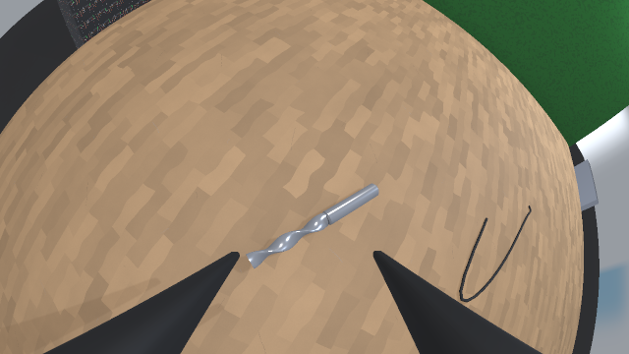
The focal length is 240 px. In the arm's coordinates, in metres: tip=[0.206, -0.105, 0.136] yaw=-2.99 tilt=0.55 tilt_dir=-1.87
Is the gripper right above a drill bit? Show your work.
Drill bit: at (315, 224)
Going straight down, the gripper lands at: (291, 261)
Error right in the picture: about 0.015 m
Error up in the picture: about 0.024 m
Picture right, in the arm's axes = (cos(yaw), sin(yaw)) = (cos(-2.99), sin(-2.99)) = (-0.989, -0.151)
Picture up, in the arm's axes = (-sin(yaw), cos(yaw)) = (0.151, -0.989)
Move = error right * picture right + error up * picture up = 0.015 * (-0.989, -0.151) + 0.024 * (0.151, -0.989) = (-0.011, -0.026) m
Goal = tip + move = (0.206, -0.105) + (-0.011, -0.026) = (0.195, -0.131) m
Distance to move = sqrt((-0.011)^2 + (-0.026)^2) = 0.028 m
Lined up (within 0.02 m)? 0.028 >= 0.02, so no
